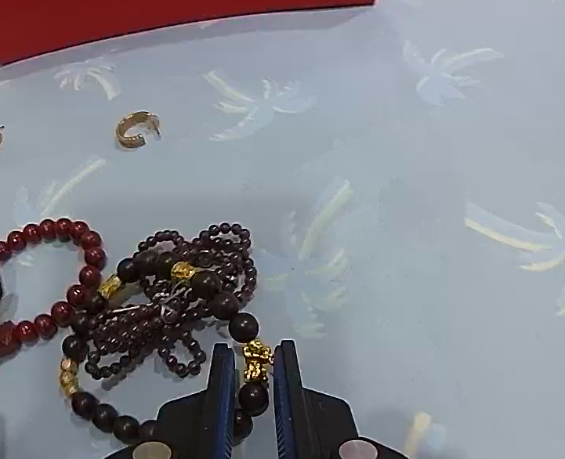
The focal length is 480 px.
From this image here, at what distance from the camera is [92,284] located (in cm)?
15.3

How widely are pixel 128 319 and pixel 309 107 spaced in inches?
4.17

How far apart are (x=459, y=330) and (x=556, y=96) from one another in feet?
0.378

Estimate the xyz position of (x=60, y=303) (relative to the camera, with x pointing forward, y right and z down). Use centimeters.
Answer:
(14.9, -7.4, 2.4)

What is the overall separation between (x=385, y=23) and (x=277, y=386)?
0.184 meters

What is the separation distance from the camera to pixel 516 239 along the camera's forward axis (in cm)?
14.1

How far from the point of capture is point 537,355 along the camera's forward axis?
11.9 cm

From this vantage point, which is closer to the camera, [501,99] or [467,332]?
[467,332]

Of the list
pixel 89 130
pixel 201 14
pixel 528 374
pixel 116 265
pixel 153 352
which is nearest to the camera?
pixel 528 374

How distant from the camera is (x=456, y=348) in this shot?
0.125m

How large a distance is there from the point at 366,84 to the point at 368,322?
0.103 m

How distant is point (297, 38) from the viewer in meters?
0.218

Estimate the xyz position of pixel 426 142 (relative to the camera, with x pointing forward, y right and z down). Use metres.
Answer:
(0.169, 0.052, -0.031)

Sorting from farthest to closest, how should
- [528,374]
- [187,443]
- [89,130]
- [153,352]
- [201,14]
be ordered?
1. [201,14]
2. [89,130]
3. [153,352]
4. [528,374]
5. [187,443]

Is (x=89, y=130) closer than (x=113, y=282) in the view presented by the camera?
No

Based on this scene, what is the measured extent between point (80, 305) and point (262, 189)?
73mm

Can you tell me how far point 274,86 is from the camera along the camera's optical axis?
0.652 ft

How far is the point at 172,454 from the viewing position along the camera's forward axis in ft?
0.245

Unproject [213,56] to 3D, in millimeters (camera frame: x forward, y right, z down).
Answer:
(220, -32, -83)

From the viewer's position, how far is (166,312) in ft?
0.457

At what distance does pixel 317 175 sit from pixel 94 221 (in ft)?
0.275

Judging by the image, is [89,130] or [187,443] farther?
[89,130]

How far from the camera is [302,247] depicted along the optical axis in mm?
151
